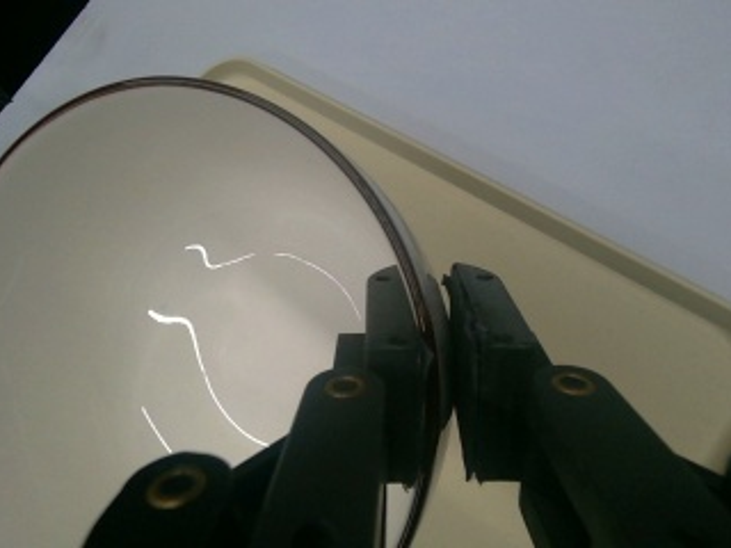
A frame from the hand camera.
the bowl at x=133, y=343 camera range: 16 cm.
depth reading for the point at x=225, y=368: 15 cm.
the point at x=471, y=218 distance from lens: 27 cm.
